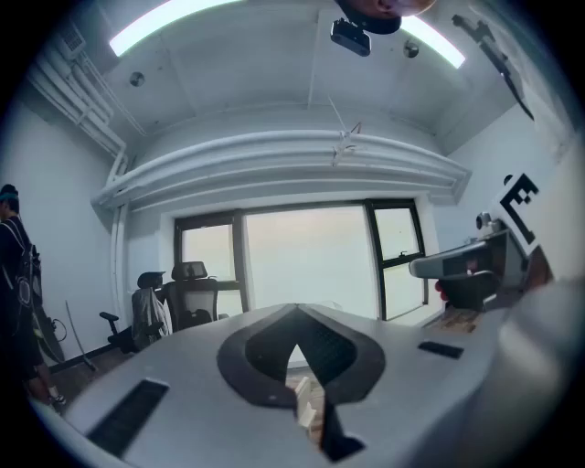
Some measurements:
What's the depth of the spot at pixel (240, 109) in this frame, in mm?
1488 mm.
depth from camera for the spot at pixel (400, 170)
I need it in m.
1.47 m.
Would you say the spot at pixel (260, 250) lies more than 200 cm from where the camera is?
no
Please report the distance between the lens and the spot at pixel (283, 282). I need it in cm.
Approximately 161 cm.
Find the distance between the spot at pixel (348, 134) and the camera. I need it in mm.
The spot at pixel (348, 134) sits about 933 mm away.
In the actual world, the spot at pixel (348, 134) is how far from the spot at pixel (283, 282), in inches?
Roughly 65 in in a straight line.
